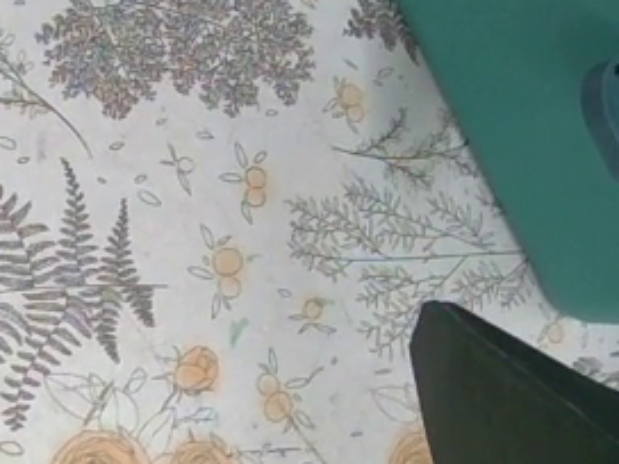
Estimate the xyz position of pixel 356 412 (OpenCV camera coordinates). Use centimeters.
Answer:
(1.7, 7.4, 41.4)

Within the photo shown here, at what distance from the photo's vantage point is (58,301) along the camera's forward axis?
0.349 m

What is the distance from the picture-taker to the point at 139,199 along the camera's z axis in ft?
1.214

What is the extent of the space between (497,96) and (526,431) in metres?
0.327

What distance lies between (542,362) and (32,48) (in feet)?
0.913

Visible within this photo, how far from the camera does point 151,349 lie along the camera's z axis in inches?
14.45

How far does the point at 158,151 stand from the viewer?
376 millimetres

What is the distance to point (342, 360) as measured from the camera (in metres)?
0.413

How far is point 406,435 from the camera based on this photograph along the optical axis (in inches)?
16.80

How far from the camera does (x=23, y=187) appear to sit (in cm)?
34.6

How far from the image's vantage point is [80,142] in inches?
14.13

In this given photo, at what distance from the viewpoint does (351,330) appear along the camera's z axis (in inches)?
16.42

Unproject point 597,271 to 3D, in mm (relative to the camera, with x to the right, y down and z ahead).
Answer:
(119, 16, 438)

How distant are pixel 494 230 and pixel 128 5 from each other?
0.198 metres

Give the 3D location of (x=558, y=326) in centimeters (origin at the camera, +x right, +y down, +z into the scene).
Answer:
(11.3, 4.3, 47.9)

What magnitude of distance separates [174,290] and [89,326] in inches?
1.45
